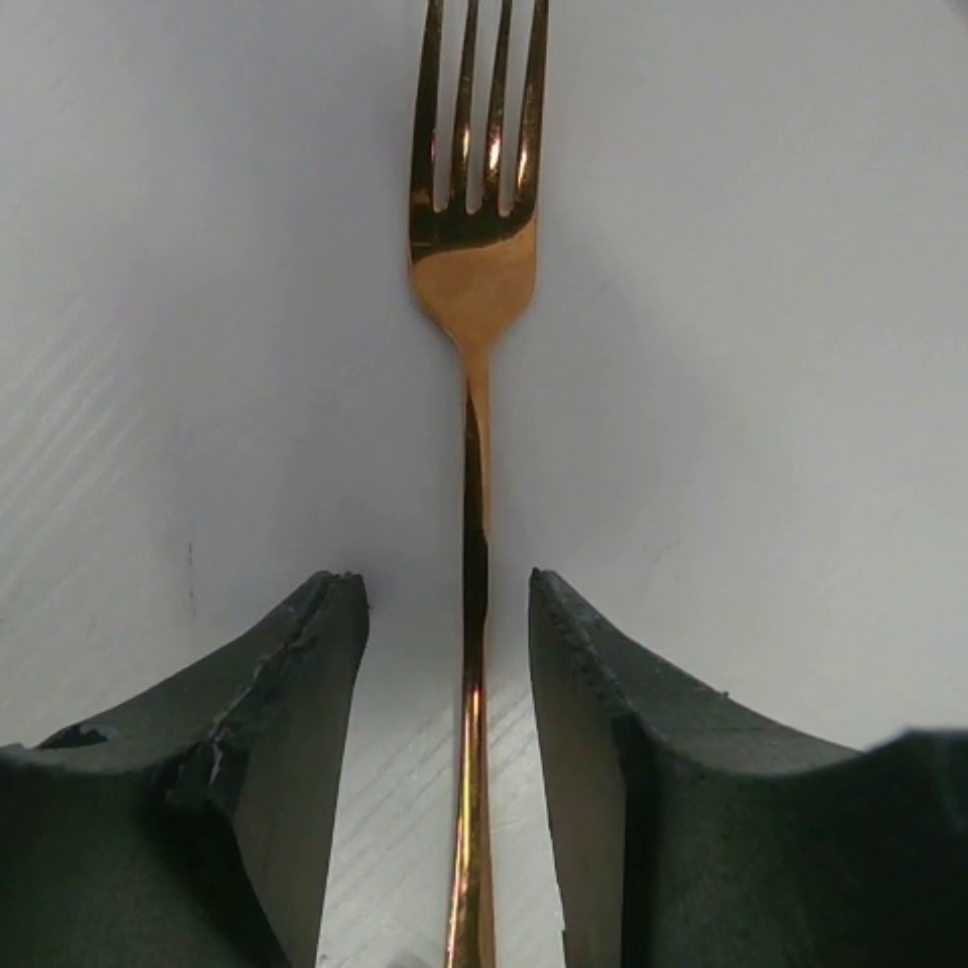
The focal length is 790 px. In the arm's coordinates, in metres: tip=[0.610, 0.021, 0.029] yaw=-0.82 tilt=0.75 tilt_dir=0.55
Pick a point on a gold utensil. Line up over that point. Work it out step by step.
Gold utensil: at (470, 243)
Where the gripper would land: (434, 580)
Gap right in the image ≈ 0.006 m
Gap up in the image ≈ 0.062 m
Image right, in the arm's axes = (cos(yaw), sin(yaw)) = (cos(-0.82), sin(-0.82)) = (0.682, -0.731)
Image up, in the arm's axes = (-sin(yaw), cos(yaw)) = (0.731, 0.682)
Move = gap right * image right + gap up * image up = 0.006 * (0.682, -0.731) + 0.062 * (0.731, 0.682) = (0.049, 0.038) m
Goal = tip + move = (0.610, 0.021) + (0.049, 0.038) = (0.659, 0.059) m
Distance to move = sqrt(0.049^2 + 0.038^2) = 0.062 m
Lined up before the move (within 0.02 m)? 0.062 >= 0.02, so no
